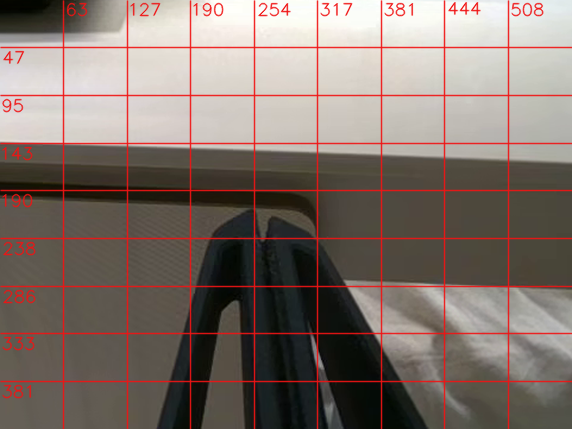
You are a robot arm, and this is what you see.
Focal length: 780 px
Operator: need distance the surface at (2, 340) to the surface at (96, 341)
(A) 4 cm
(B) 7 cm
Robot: B
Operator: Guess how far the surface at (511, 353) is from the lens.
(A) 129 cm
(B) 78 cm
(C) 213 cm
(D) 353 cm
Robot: B
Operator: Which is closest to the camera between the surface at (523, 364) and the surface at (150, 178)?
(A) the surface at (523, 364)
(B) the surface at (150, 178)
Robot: B
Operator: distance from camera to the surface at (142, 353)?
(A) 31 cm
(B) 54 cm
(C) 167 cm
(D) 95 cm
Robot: B
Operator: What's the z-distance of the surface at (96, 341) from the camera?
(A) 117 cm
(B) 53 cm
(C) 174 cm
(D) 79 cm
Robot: B
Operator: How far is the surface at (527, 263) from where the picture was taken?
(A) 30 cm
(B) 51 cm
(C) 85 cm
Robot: B
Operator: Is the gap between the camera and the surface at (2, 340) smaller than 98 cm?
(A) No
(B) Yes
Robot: B
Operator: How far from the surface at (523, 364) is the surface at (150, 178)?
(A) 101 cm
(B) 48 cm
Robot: B
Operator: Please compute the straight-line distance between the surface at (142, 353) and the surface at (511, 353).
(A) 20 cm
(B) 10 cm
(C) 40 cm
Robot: C
